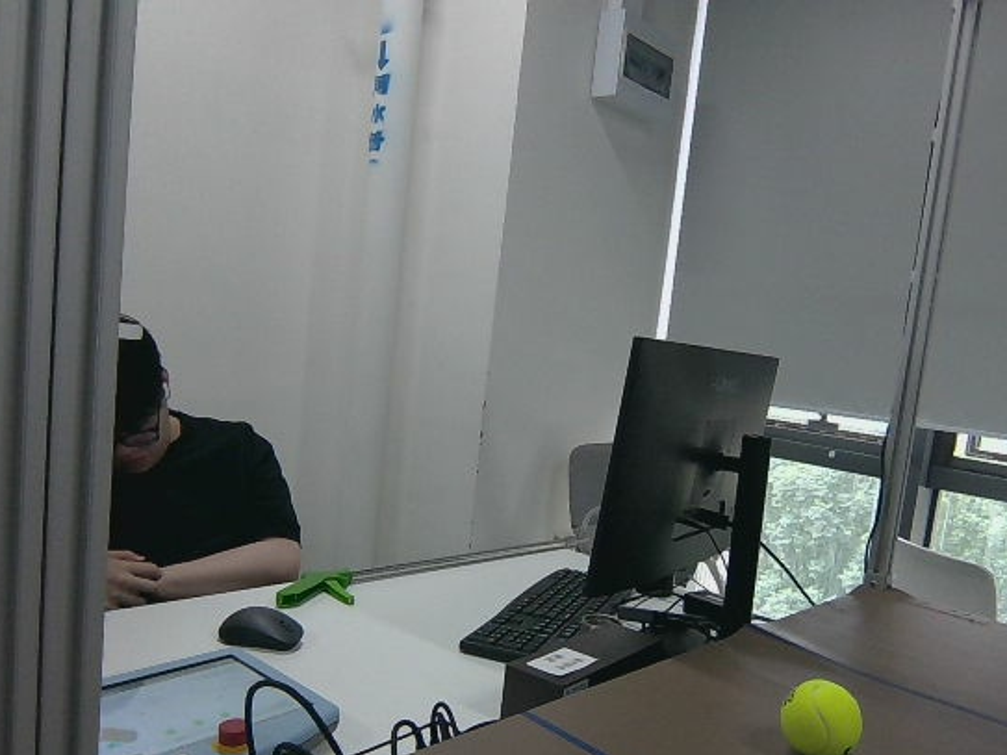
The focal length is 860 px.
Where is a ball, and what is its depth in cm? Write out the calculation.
Position in the image: (820, 713)
Endpoints: (794, 748), (849, 692)
Apparent size = √((849 − 794)² + (748 − 692)²) = 78 px
True size ≈ 6.7 cm
Distance from the camera = focal length × true size ÷ apparent size = 860 × 6.7 ÷ 78 = 73.9 cm
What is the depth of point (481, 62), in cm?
236.9
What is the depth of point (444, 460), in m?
2.487
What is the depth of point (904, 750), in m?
0.787
